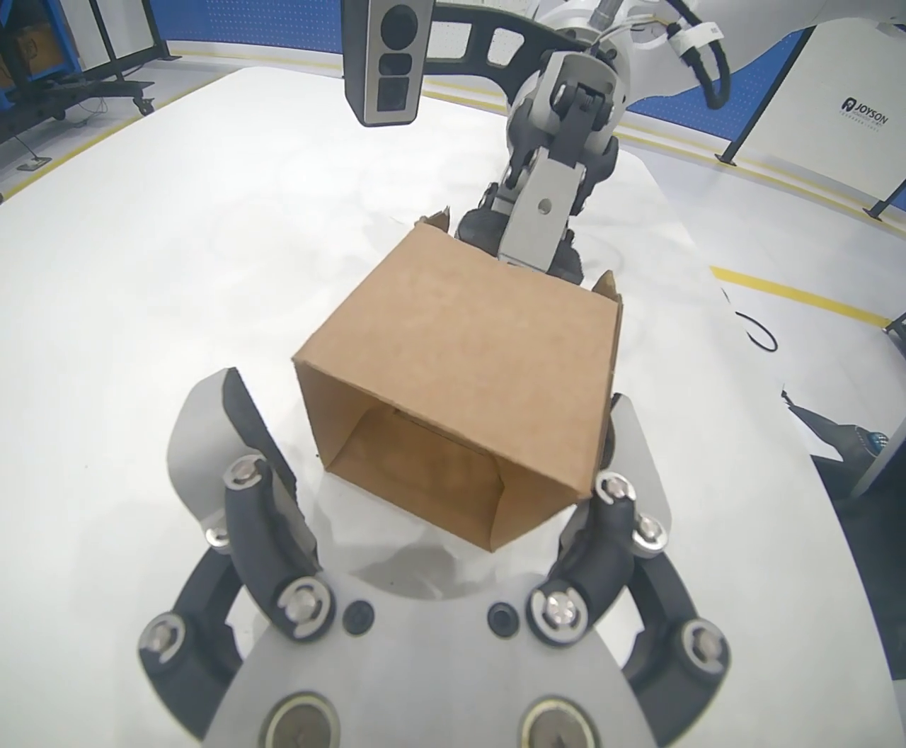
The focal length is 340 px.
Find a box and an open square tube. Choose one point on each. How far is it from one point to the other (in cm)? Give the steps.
Box: at (481, 331), depth ≈ 9.9 cm
Open square tube: at (461, 355), depth ≈ 9.4 cm
Gap across the image ≈ 1.0 cm
Depth gap = 9.9 - 9.4 = 0.5 cm
Total distance = √(gap across the image² + depth gap²) = √(1.0² + 0.5²) = 1.1 cm
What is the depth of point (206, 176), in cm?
27.4
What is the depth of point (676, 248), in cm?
33.1
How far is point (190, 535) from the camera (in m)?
0.126
